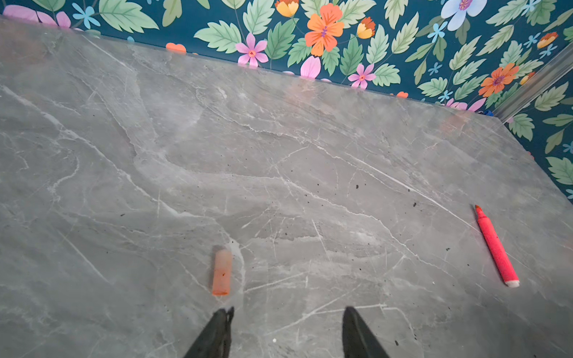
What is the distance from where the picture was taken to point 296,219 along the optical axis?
11.47 inches

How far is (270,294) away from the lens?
0.772 ft

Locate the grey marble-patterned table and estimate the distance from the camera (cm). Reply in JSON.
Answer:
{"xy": [293, 133], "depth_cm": 37.6}

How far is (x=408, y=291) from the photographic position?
0.28 meters

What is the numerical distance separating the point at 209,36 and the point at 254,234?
1.126 feet

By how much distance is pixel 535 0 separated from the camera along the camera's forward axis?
477mm

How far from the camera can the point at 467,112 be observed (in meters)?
0.62

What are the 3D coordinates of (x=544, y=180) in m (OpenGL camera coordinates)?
(0.586, -0.004, -0.548)

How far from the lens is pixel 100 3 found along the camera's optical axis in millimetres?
366

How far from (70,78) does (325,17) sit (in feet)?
1.29

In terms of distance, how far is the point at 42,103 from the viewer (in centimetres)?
27.8

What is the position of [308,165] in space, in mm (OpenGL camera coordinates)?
(31, 17, -346)

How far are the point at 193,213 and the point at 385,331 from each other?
231 millimetres

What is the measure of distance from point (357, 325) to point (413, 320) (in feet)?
0.78

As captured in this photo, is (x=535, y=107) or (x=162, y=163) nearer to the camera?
(x=162, y=163)

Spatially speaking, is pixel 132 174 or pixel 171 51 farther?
pixel 171 51

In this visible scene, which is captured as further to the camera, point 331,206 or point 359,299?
point 331,206

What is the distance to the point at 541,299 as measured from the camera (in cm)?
33.8
